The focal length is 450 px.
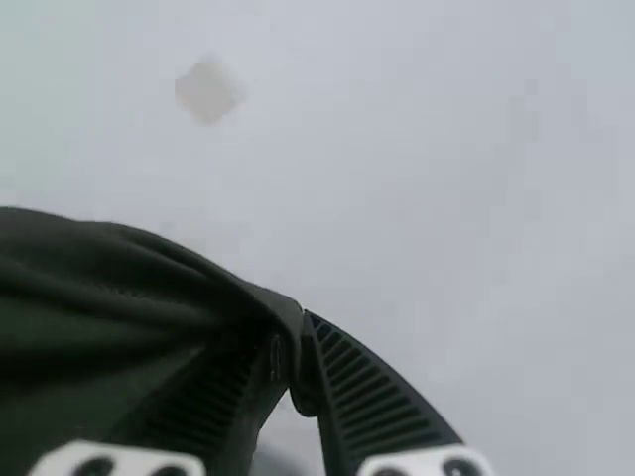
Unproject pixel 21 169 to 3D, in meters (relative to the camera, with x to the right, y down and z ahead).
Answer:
(-0.325, -0.074, 0.476)

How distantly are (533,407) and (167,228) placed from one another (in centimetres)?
50.0

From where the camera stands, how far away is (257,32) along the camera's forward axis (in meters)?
0.48

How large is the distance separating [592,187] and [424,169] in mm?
182

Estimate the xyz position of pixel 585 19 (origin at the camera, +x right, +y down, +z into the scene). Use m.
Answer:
(0.263, -0.223, 0.454)

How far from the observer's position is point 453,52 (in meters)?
0.47

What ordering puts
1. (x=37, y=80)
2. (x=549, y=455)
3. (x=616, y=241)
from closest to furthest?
1. (x=37, y=80)
2. (x=616, y=241)
3. (x=549, y=455)

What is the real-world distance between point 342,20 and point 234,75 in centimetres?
13.1

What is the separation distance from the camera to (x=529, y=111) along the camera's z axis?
1.588ft

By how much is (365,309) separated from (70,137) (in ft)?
1.26

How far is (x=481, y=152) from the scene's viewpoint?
0.50m

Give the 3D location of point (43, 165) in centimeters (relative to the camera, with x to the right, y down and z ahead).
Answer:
(-30.3, -7.9, 47.9)

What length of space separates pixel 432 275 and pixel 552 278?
0.14 m

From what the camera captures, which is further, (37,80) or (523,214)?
(523,214)

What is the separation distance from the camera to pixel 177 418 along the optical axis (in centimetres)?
8.6

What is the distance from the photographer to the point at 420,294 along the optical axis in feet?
1.80

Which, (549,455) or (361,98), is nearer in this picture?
(361,98)

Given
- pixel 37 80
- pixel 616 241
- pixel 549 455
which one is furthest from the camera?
pixel 549 455

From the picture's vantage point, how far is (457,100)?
492 mm

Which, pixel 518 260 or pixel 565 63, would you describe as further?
pixel 518 260

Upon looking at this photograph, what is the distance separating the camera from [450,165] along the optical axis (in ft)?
1.68

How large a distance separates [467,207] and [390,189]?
92 mm

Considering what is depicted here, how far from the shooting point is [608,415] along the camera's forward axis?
543 millimetres
